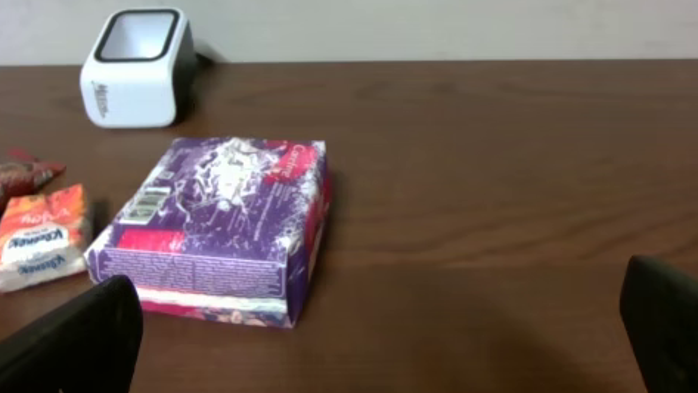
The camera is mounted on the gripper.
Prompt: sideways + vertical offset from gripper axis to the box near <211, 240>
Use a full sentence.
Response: The sideways and vertical offset from the gripper's axis to the box near <211, 240> is 86 millimetres to the left and 89 millimetres down.

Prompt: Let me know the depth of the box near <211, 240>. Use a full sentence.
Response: As far as I can tell, the box near <211, 240> is 260 millimetres from the camera.

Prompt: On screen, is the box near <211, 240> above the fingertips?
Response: Yes.

